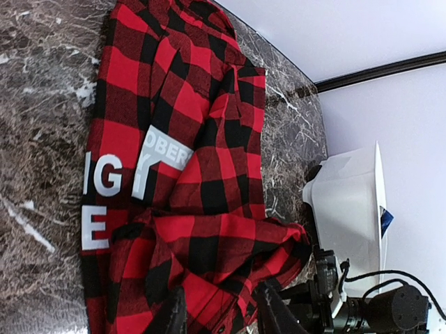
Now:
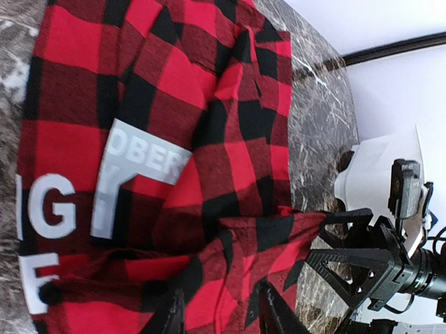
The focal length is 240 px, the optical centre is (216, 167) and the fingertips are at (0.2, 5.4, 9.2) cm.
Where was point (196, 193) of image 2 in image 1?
[197, 176]
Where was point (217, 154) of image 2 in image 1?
[211, 153]
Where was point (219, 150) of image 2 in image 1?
[212, 151]
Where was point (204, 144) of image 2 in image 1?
[202, 145]
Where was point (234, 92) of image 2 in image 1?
[222, 113]
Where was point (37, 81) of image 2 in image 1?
[104, 95]
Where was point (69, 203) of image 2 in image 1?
[119, 174]
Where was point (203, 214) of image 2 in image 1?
[201, 191]
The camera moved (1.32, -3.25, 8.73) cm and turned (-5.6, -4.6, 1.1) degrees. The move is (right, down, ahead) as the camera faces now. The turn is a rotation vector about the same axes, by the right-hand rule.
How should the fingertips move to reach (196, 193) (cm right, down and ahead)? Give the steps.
In image 1: (197, 176)
Lens distortion: small
Without the rotation = (197, 176) rotated by (5.6, 4.6, -1.1) degrees = (216, 153)
Parallax in y = 153 − 193 = -40 px
Pixels from centre = 153 − 167 = -14 px
Depth = (focal length × move down − pixels from centre × move ahead) ÷ parallax = (240 × (-3.25) − (-14) × 8.73) ÷ (-40) = (-780 − (-122.22)) ÷ (-40) = -657.78 ÷ (-40) = 16.4 cm
Right of the camera = (x − centre x) × depth ÷ focal length = (196 − 216) × 16.4 ÷ 240 = -1.4 cm
Down from the camera = (y − centre y) × depth ÷ focal length = (193 − 167) × 16.4 ÷ 240 = 1.8 cm
Offset = (right, down, depth) − fingertips = (-1.4, 1.8, 16.4) − (0.2, 5.4, 9.2) = (-1.6, -3.6, 7.2) cm
If I closed now, would that point be between the fingertips? no
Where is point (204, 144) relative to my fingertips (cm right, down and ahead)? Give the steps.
In image 1: (202, 145)
Lens distortion: small
Without the rotation = (202, 145) rotated by (5.6, 4.6, -1.1) degrees = (221, 121)
Parallax in y = 121 − 144 = -23 px
Pixels from centre = 121 − 167 = -46 px
Depth = (focal length × move down − pixels from centre × move ahead) ÷ parallax = (240 × (-3.25) − (-46) × 8.73) ÷ (-23) = (-780 − (-401.58)) ÷ (-23) = -378.42 ÷ (-23) = 16.5 cm
Right of the camera = (x − centre x) × depth ÷ focal length = (204 − 216) × 16.5 ÷ 240 = -0.8 cm
Down from the camera = (y − centre y) × depth ÷ focal length = (144 − 167) × 16.5 ÷ 240 = -1.6 cm
Offset = (right, down, depth) − fingertips = (-0.8, -1.6, 16.5) − (0.2, 5.4, 9.2) = (-1.0, -7.0, 7.3) cm
If I closed now, would that point be between the fingertips? no
